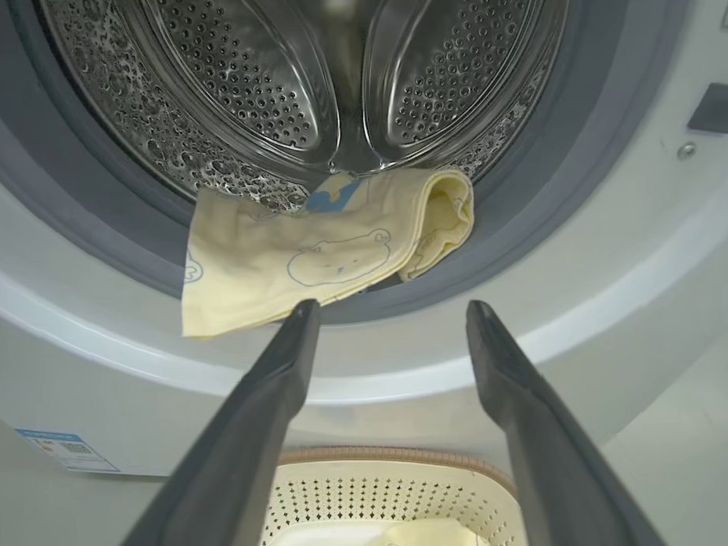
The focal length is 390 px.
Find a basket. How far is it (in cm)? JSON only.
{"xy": [351, 492], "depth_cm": 39.7}
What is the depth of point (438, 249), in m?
0.24
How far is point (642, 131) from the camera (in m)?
0.18
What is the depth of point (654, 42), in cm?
15.3
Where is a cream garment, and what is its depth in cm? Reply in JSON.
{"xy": [379, 225], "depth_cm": 27.9}
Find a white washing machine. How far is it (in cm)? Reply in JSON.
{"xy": [661, 182], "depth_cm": 20.1}
